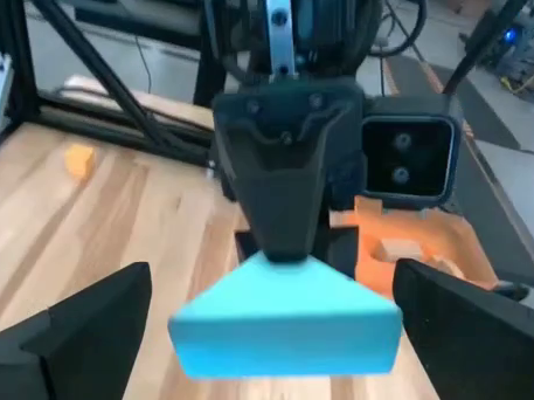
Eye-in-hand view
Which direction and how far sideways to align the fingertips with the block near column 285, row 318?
0.1 cm to the right

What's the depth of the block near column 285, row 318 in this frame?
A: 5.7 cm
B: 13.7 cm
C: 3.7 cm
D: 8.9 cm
D

